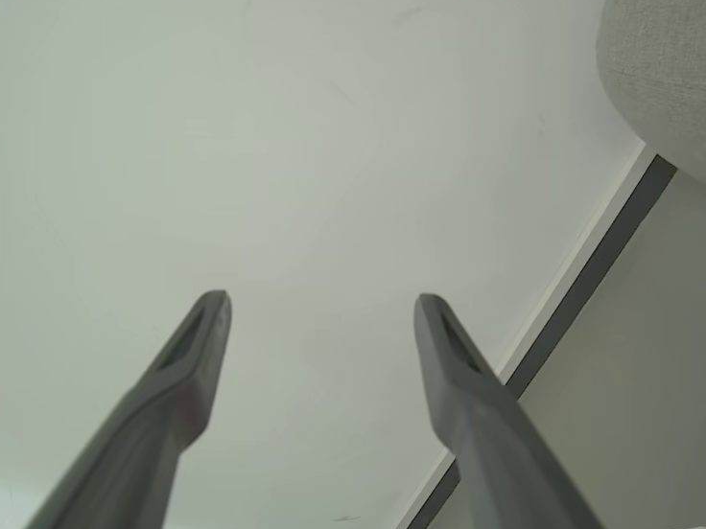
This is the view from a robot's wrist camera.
The point at (663,367) lies at roughly 59.9 centimeters from the camera.
Relative to the camera, the point at (647,164) sits at a depth of 65.0 centimeters.
The camera sees the point at (684,267) at a depth of 61.5 centimeters.
Of the point at (23,390) and the point at (331,136), the one with the larger depth is the point at (23,390).
The point at (663,367) and the point at (647,164) are 27.1 centimeters apart.
